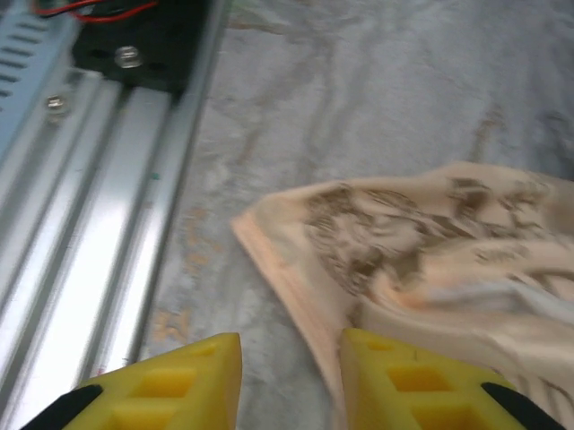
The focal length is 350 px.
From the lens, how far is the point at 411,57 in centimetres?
27.7

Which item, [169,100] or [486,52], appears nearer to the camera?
[169,100]

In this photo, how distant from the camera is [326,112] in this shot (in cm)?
23.8

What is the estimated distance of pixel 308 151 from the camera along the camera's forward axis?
0.222 metres

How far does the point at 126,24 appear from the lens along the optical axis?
0.224m

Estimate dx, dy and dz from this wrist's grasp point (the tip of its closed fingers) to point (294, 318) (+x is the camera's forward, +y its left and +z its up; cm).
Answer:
(7.7, -0.2, -1.5)

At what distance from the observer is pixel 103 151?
7.72 inches

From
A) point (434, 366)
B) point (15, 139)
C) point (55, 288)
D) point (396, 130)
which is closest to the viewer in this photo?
point (434, 366)

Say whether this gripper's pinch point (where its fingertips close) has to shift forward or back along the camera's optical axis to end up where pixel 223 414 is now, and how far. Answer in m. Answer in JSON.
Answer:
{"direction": "back", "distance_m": 0.020}

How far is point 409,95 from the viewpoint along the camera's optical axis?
260mm

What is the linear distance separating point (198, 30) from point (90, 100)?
8.7 centimetres

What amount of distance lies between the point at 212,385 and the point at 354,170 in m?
0.178

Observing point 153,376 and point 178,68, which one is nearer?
point 153,376

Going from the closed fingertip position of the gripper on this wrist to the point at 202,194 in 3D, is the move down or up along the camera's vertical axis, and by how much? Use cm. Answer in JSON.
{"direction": "up", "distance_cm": 4.7}

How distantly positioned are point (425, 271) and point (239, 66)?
0.592ft

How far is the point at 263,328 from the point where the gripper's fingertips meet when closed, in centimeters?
8.4

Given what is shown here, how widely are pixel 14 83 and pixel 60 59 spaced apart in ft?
0.097

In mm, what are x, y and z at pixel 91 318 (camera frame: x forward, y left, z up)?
(161, 92, -48)

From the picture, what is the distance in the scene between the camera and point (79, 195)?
18.4cm

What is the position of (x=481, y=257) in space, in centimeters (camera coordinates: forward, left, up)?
(15.0, -8.3, -1.8)

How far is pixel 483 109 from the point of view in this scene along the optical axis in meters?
0.269

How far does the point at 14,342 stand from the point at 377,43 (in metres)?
0.298

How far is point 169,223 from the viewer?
18.7 cm

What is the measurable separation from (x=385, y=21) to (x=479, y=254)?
22.6 cm

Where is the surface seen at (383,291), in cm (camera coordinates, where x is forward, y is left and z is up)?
(14.6, -4.0, -3.2)

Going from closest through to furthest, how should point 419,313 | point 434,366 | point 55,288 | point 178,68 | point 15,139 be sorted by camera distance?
point 434,366 → point 419,313 → point 55,288 → point 15,139 → point 178,68

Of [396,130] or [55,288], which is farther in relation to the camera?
[396,130]
